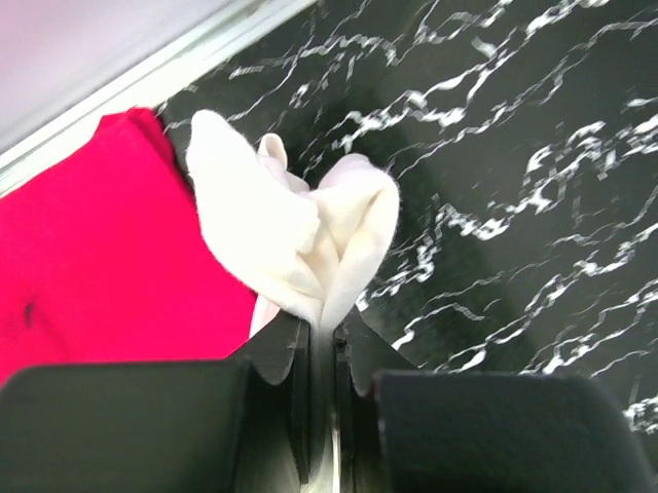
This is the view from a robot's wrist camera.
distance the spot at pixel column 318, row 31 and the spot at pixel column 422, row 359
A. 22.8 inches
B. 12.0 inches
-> B.
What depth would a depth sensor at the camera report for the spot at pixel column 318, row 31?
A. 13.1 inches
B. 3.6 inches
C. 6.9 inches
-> A.
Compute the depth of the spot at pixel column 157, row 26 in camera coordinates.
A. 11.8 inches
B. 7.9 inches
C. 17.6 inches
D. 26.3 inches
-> A.
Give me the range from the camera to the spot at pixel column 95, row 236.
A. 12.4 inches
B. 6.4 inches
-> A.
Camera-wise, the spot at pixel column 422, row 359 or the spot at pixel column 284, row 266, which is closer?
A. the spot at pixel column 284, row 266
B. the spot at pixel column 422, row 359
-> A.
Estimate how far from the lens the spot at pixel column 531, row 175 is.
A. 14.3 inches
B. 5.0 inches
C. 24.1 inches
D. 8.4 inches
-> A.
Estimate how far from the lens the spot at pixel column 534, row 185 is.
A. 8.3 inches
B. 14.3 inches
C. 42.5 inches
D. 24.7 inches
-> B.
